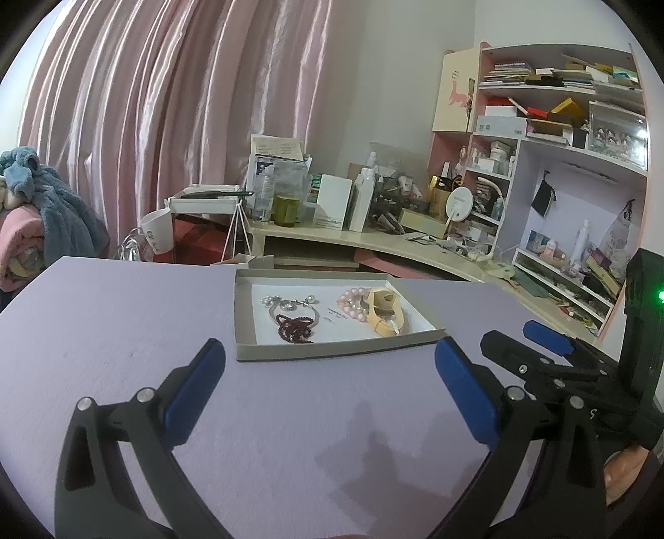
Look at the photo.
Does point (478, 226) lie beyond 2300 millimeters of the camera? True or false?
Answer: false
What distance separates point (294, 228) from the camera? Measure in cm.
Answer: Around 81 centimeters.
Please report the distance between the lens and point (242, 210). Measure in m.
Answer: Point (242, 210) sits about 0.67 meters away.
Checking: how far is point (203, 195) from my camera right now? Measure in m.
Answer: The camera is 0.68 meters from point (203, 195).
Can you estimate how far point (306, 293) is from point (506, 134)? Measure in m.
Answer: It comes to 1.07 meters.
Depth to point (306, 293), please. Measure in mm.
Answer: About 430 millimeters from the camera.
